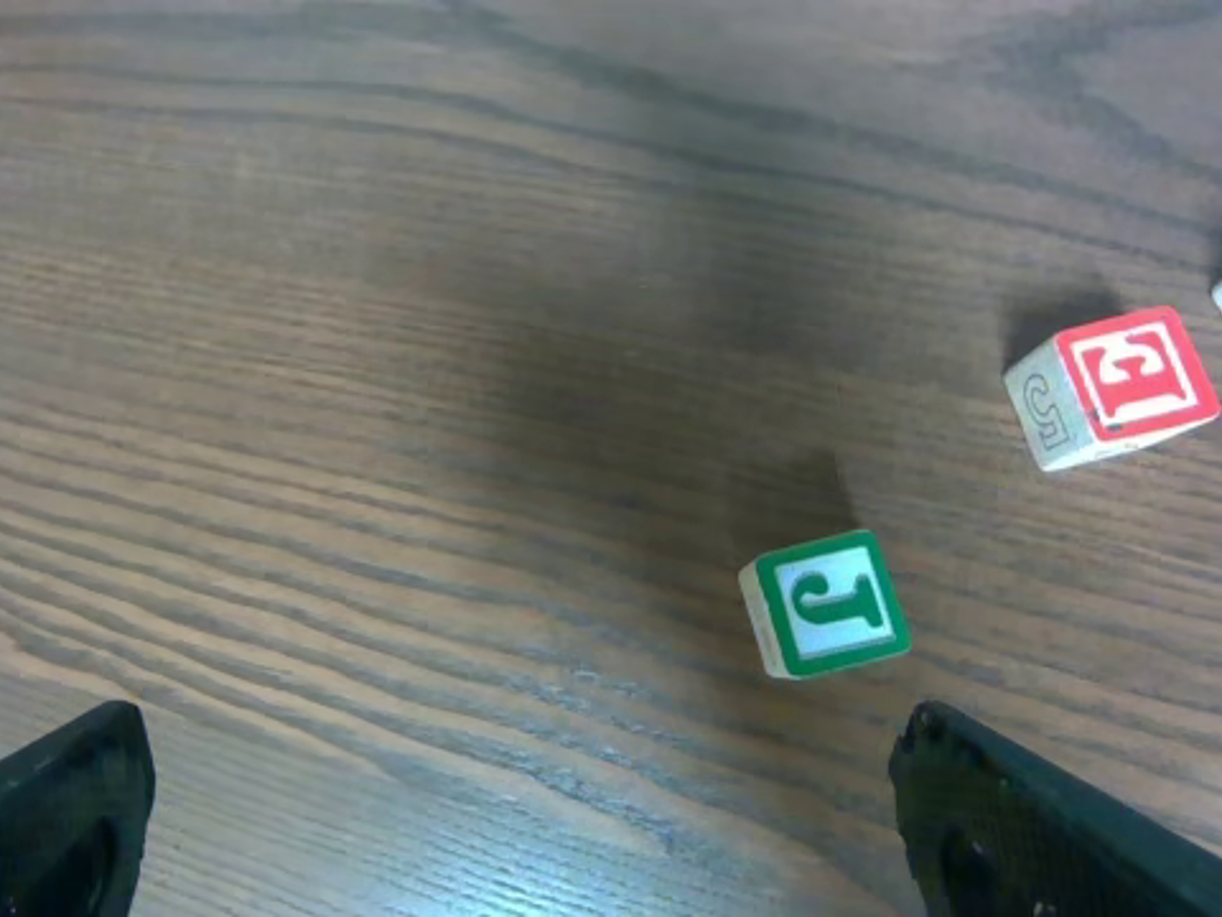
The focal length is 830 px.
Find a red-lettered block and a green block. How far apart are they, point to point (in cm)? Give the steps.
Red-lettered block: at (1111, 390), depth ≈ 19.9 cm
Green block: at (818, 587), depth ≈ 19.7 cm
Difference in the image plane ≈ 8.6 cm
Depth difference = 19.9 − 19.7 = 0.2 cm
Straight-line distance = √(difference in the image plane² + depth difference²) = √(8.6² + 0.2²) = 8.6 cm
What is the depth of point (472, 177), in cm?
26.9
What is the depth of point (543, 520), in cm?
24.0
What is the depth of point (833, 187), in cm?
25.2
